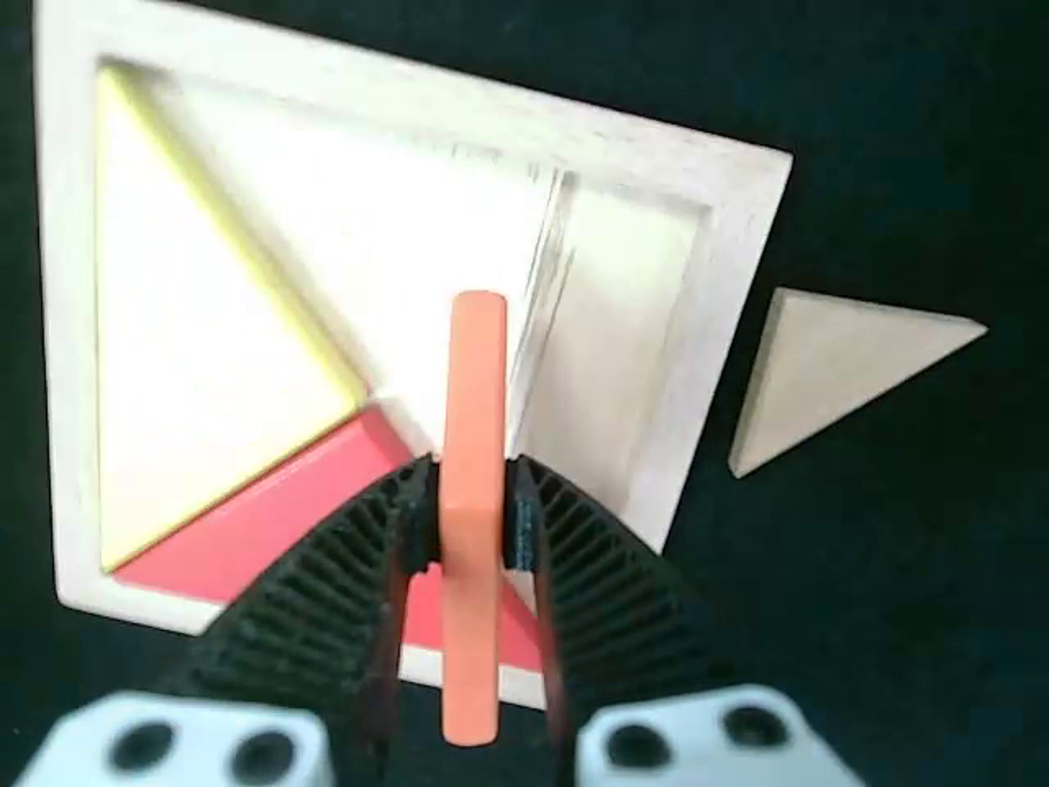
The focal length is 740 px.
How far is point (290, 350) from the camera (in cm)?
13.6
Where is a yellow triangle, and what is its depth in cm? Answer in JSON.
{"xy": [220, 373], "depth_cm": 13.9}
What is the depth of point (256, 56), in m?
0.12
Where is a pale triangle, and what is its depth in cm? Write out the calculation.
Pixel: (831, 353)
Edges: (795, 290), (861, 403)
Size in pixels = √((861 − 795)² + (403 − 290)²) = 131 px
Physical size ≈ 2.3 cm
Depth = focal length × physical size / size in pixels = 740 × 2.3 / 131 = 13.0 cm
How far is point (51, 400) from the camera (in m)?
0.14
